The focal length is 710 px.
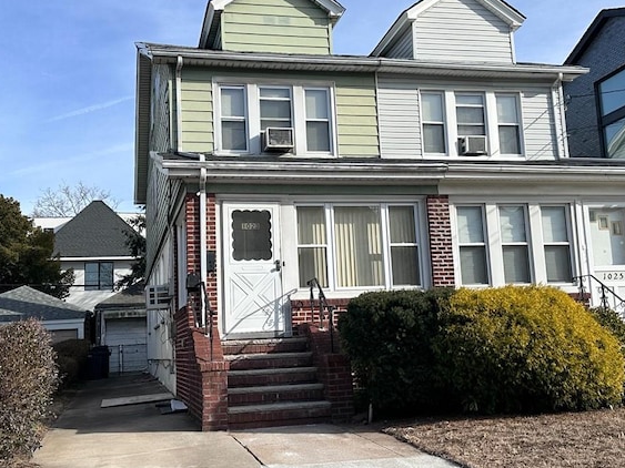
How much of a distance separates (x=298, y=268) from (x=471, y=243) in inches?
126

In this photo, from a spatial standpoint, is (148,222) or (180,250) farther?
(148,222)

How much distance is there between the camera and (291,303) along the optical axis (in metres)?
11.4

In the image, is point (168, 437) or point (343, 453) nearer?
point (343, 453)

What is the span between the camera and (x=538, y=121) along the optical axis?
14315 millimetres

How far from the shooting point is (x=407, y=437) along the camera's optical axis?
7720 mm

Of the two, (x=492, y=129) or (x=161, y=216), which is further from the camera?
(x=161, y=216)

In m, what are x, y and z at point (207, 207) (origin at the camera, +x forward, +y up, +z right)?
(11.06, 0.41, -1.65)

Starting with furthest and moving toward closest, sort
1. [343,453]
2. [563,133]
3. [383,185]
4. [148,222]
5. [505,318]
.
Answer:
[148,222], [563,133], [383,185], [505,318], [343,453]

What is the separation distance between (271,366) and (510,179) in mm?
5339

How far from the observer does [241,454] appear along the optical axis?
7.30 m

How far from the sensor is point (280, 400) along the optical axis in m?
9.47

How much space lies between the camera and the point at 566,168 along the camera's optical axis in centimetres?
1236

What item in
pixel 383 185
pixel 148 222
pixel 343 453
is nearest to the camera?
pixel 343 453

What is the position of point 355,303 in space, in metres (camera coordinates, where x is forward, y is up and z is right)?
(9.08, -0.89, 0.55)

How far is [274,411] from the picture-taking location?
9.06 metres

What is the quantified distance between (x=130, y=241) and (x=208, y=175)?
26.2 metres

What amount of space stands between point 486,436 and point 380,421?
1.77 m

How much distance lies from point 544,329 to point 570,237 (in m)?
4.92

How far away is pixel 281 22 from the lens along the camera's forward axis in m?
13.7

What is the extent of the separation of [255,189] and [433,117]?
4416 millimetres

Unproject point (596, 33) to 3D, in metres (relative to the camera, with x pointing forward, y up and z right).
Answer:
(22.85, 6.47, 9.18)

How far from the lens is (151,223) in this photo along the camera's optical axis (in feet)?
72.9
